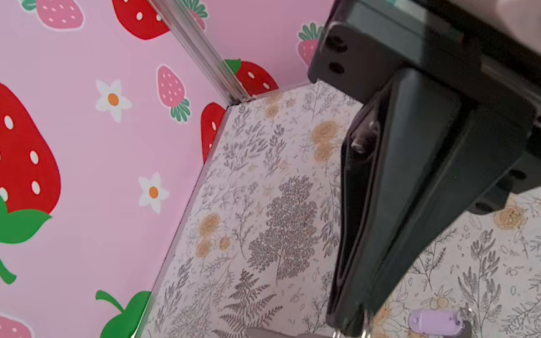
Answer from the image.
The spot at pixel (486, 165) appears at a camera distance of 0.13 meters.
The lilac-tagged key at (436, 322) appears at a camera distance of 0.38 meters.
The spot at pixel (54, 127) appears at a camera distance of 0.58 meters.
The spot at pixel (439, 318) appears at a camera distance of 0.38 meters.
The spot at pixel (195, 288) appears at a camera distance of 0.58 meters.
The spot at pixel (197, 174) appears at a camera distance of 0.78 meters.
